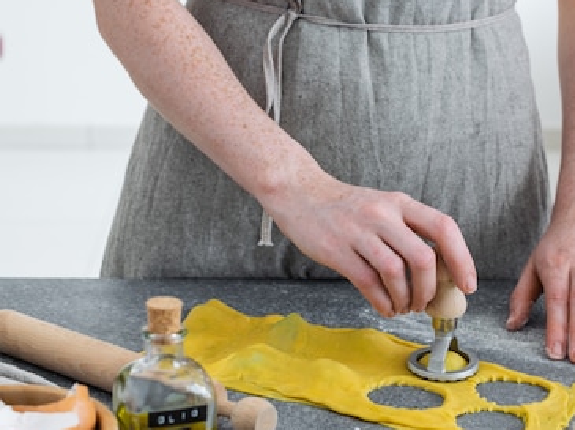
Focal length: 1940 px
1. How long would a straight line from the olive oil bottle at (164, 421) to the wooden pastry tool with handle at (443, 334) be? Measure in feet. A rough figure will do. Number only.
1
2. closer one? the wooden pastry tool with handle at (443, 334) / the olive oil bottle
olive oil bottle
